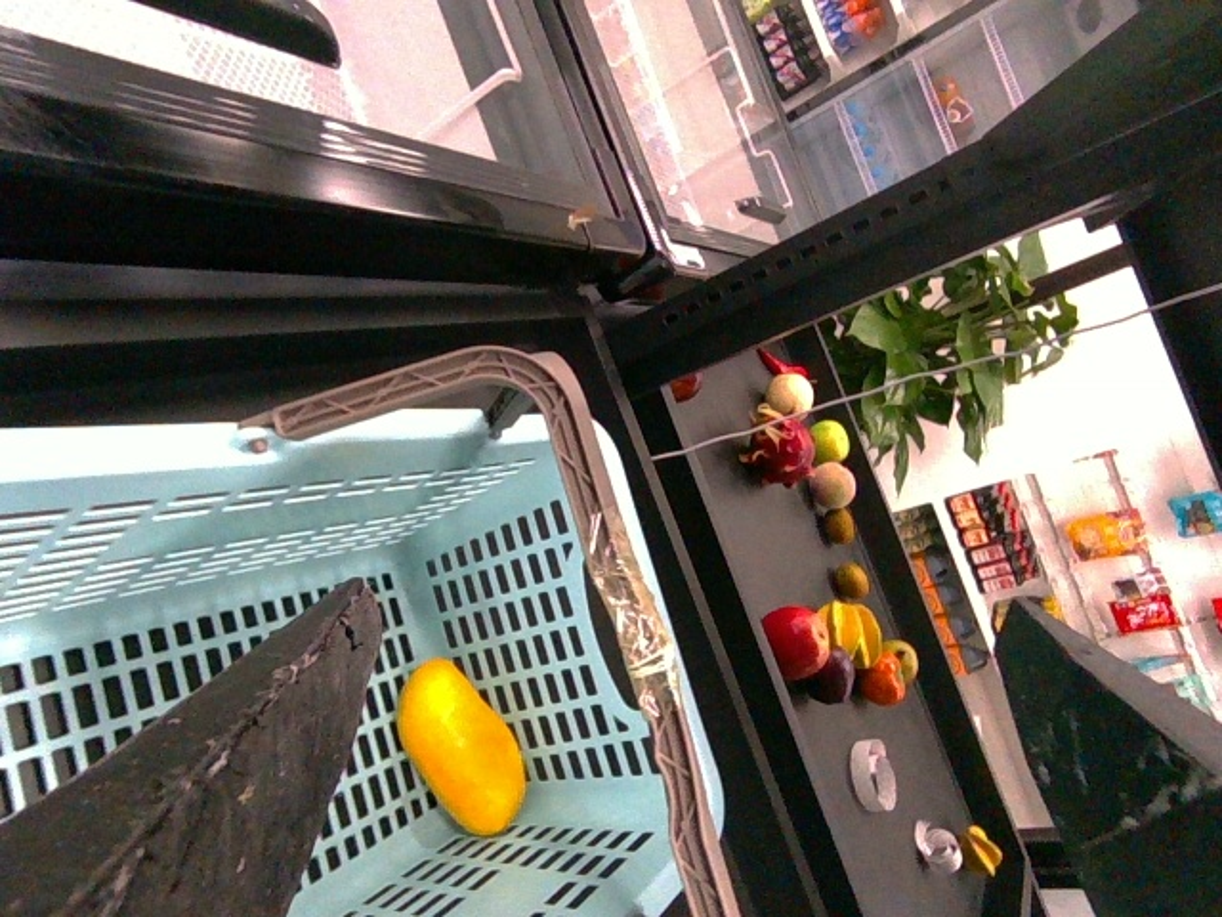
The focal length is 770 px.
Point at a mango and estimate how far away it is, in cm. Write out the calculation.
Pixel: (459, 744)
Opposite edges: (411, 673), (512, 819)
Size in the image = √((512 − 411)² + (819 − 673)²) = 178 px
Physical size ≈ 12.1 cm
Distance = focal length × physical size ÷ size in the image = 770 × 12.1 ÷ 178 = 52.3 cm
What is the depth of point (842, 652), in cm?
110.1
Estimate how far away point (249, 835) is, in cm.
7.3
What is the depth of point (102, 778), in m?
0.065
